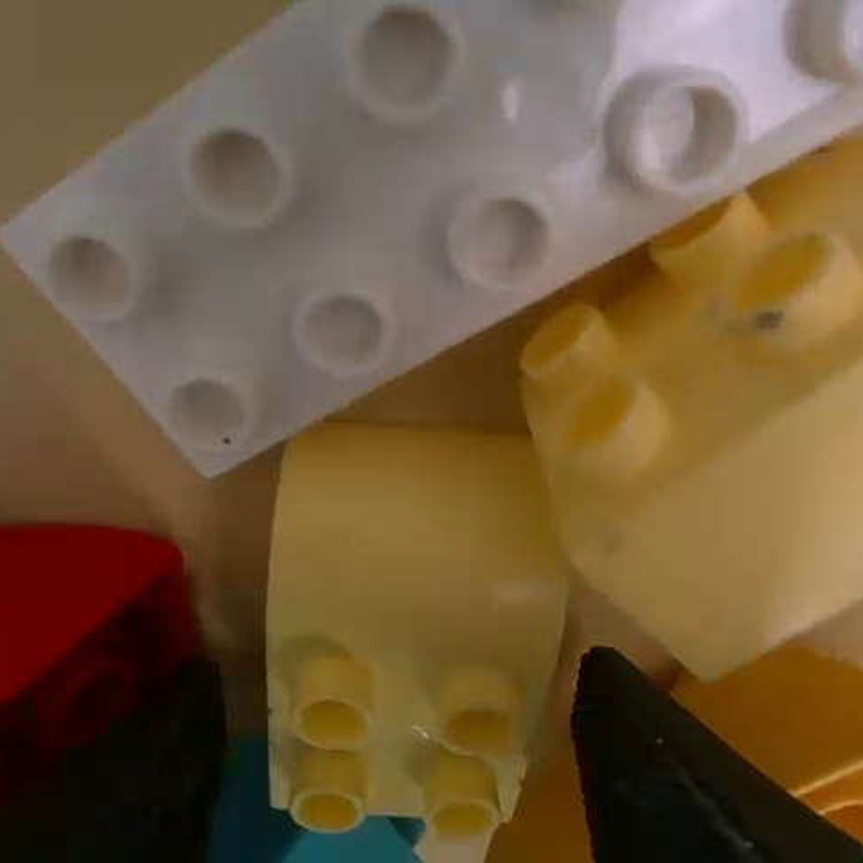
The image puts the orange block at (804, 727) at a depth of 9 centimetres.
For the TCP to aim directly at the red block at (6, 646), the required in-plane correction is 4 centimetres to the left and 2 centimetres up.
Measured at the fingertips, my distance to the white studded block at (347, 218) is 6 centimetres.
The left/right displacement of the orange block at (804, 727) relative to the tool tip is 5 centimetres to the right.
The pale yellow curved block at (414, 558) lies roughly 3 centimetres from the fingertips.
